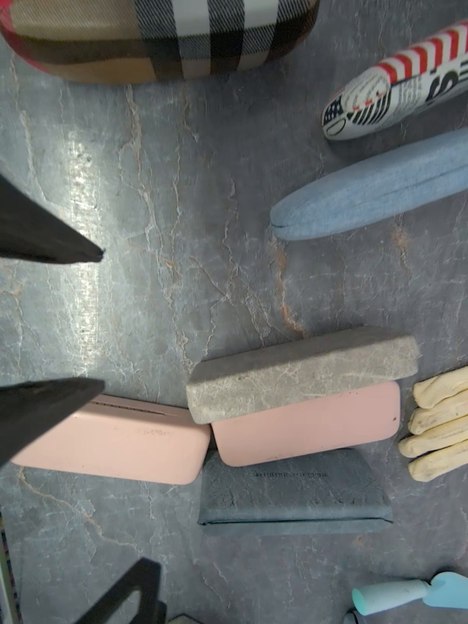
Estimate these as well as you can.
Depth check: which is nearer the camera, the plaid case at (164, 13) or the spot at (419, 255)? plaid case at (164, 13)
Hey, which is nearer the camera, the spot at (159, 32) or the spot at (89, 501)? spot at (159, 32)
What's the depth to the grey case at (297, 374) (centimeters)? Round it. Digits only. 18
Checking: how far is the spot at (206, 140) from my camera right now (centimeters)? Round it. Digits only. 20
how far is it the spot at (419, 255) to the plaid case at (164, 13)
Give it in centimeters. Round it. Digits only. 23
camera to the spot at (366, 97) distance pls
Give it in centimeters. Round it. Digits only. 15
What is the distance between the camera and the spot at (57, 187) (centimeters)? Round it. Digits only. 20
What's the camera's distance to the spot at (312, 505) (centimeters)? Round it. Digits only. 23
